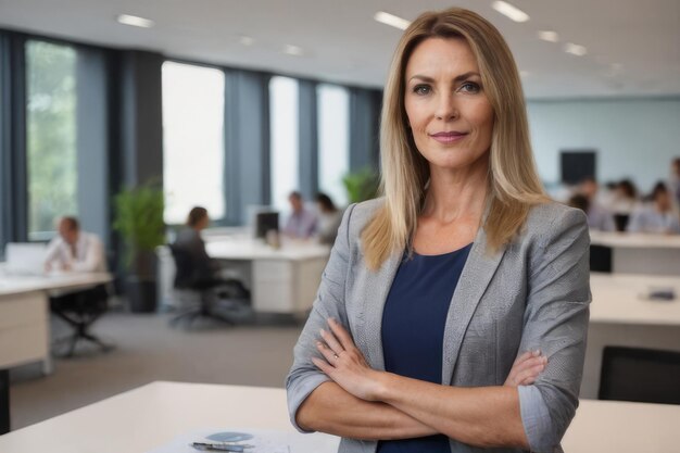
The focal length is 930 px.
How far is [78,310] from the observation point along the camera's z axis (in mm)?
8680

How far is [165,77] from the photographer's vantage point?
13.5 meters

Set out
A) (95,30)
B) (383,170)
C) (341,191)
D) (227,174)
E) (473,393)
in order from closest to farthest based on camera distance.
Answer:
(473,393) → (383,170) → (95,30) → (227,174) → (341,191)

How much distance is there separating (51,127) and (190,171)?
8.99 feet

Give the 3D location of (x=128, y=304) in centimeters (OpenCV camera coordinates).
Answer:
(-270, 100, 1188)

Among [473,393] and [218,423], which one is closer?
[473,393]

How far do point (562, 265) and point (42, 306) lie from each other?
22.4ft

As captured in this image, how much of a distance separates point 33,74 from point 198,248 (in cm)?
332

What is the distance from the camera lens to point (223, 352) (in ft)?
29.0

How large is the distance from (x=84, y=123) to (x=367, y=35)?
3.91 m

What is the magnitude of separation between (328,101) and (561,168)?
28.3 feet

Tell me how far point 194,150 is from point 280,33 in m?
3.34

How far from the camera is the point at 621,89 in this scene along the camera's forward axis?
21.3 m

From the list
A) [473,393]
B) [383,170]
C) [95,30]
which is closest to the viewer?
[473,393]

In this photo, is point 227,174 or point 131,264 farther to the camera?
point 227,174

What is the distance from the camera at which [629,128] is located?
24016 millimetres

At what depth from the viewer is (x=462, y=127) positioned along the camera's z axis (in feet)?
5.78

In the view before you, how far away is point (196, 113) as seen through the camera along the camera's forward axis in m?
14.2

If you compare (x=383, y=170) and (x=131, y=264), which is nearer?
(x=383, y=170)

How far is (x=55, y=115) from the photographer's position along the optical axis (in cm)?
1191

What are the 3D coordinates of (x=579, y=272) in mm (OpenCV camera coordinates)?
(443, 84, 1719)

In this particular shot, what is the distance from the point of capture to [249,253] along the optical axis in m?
10.7

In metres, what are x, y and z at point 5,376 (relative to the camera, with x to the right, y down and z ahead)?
(-1.07, 0.48, 2.98)
